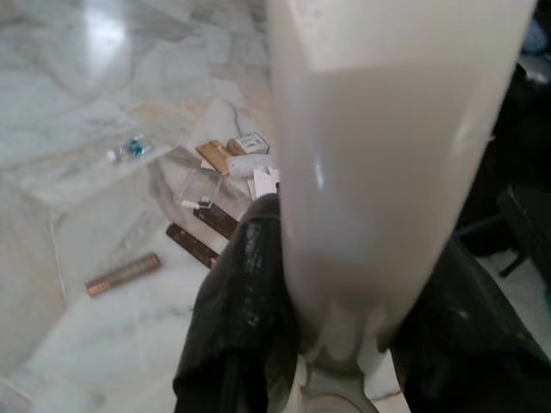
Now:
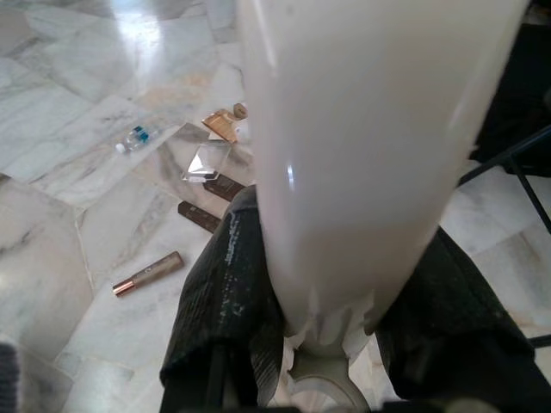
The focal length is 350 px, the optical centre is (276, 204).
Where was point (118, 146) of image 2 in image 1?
[109, 154]
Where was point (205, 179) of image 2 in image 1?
[198, 205]
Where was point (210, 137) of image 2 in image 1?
[202, 165]
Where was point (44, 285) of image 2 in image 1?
[6, 288]
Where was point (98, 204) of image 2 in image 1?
[79, 209]
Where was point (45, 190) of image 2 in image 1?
[18, 183]
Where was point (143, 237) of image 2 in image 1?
[126, 252]
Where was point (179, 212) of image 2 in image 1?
[167, 233]
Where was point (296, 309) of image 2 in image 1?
moved
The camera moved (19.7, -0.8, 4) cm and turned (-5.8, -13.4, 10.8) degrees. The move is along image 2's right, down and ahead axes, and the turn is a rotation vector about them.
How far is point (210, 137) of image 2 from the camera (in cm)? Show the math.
Match in image 1: (202, 165)
Lens distortion: small
With the camera's turn undone = (202, 165) rotated by (5.8, 13.4, -10.8) degrees = (275, 137)
Parallax in x = 275 - 210 = 65 px
Pixels from centre = 275 - 276 = -1 px
Depth = (focal length · move right - pixels from centre · move ahead) / parallax = (350 · 19.7 - (-1) · 4) / 65 = (6895 - (-4)) / 65 = 6899 / 65 = 106.1 cm
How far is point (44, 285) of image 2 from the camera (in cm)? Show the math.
Match in image 1: (6, 288)
Lens distortion: small
With the camera's turn undone = (6, 288) rotated by (5.8, 13.4, -10.8) degrees = (136, 278)
Parallax in x = 136 - 44 = 92 px
Pixels from centre = 136 - 276 = -140 px
Depth = (focal length · move right - pixels from centre · move ahead) / parallax = (350 · 19.7 - (-140) · 4) / 92 = (6895 - (-560)) / 92 = 7455 / 92 = 81.0 cm
